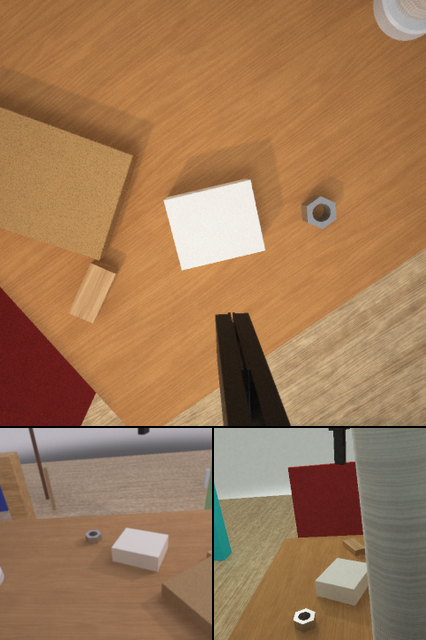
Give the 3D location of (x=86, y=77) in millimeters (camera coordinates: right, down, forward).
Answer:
(-161, -174, 348)

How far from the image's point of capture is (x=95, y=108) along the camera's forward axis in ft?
1.161

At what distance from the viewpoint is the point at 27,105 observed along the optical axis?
0.349m

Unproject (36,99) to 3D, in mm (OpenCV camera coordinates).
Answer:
(-226, -145, 348)

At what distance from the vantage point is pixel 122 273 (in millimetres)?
388

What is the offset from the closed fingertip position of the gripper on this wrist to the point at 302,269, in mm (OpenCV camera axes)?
(121, 33, 293)

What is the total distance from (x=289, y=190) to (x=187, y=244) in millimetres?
160

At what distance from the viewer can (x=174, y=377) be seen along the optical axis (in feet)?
1.365

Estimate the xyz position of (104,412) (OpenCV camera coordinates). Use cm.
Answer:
(-56.8, 103.8, 142.7)

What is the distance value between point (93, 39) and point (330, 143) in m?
0.334

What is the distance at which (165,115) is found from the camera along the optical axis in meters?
0.361

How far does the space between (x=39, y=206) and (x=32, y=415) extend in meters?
0.460

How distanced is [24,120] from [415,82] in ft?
1.634

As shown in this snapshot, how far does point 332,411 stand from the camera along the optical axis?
1.504m

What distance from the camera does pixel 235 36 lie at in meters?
0.352

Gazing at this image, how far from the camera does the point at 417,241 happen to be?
407mm

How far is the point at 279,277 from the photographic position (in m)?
0.403

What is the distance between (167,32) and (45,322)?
429 millimetres

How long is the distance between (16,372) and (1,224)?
0.395 m
